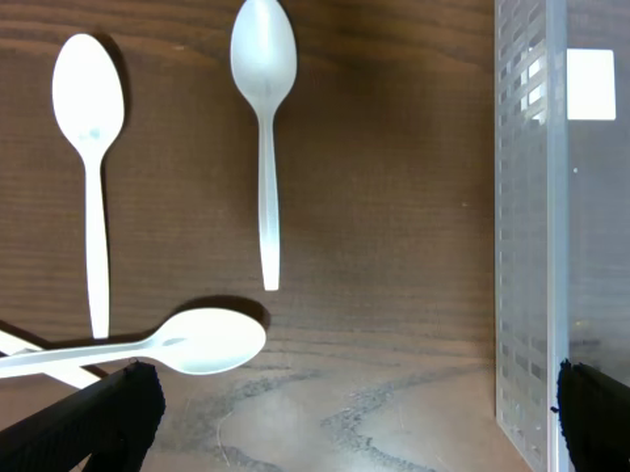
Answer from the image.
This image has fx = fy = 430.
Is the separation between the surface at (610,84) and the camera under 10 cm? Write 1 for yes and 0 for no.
0
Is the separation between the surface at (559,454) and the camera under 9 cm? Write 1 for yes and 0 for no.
0
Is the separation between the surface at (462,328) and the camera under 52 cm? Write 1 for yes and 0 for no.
1
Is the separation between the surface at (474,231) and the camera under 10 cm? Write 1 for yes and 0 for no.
0
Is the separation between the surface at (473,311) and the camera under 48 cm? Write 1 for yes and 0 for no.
1
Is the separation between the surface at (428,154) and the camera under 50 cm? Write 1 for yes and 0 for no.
1
